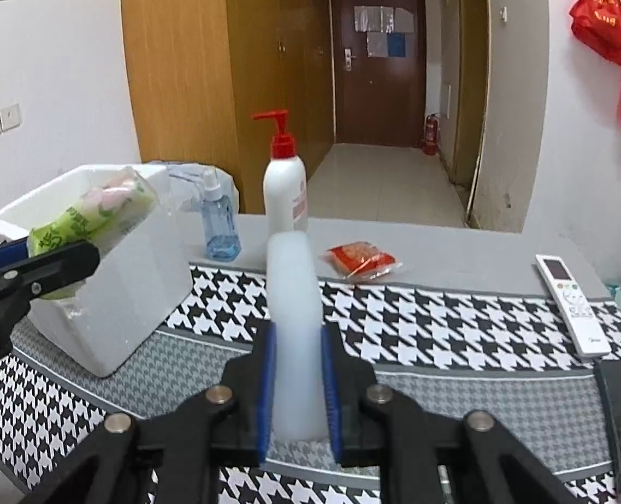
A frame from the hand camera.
Operator: How far into the scene is pixel (x=401, y=376), counting from the camera? Report lengths in feet. Answer in a sentence.
Robot: Pixel (x=401, y=376) lies at roughly 0.9 feet from the camera.
Operator: Which one is more in the foreground, pixel (x=290, y=6) or pixel (x=370, y=171)? Answer in a sentence.
Robot: Depth-wise, of pixel (x=290, y=6) and pixel (x=370, y=171), the nearer is pixel (x=290, y=6).
Operator: please estimate depth for pixel (x=200, y=170)
Report lengths in feet. Answer in a sentence.
Robot: From where the picture was taken, pixel (x=200, y=170) is about 4.7 feet away.
Operator: Less than 0.3 feet from the camera: is that where pixel (x=298, y=349) is?
Robot: no
